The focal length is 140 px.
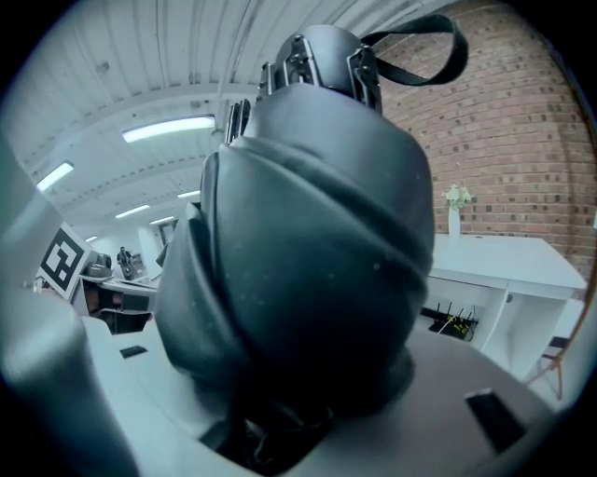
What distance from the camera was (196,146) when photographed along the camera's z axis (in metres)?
2.153

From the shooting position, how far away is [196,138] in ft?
6.474

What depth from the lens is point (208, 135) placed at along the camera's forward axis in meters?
2.028
